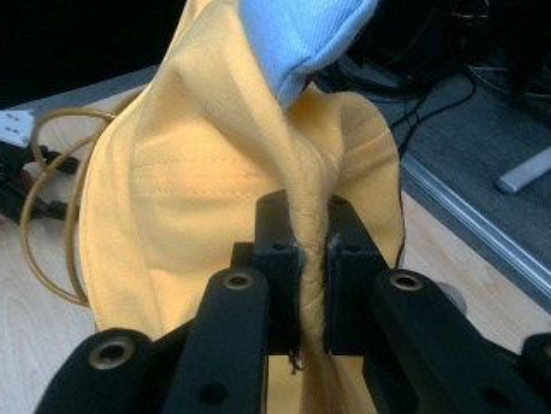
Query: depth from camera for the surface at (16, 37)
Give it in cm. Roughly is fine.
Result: 106
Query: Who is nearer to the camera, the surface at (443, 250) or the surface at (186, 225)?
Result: surface at (186, 225)
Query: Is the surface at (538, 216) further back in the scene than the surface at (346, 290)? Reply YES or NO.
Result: YES
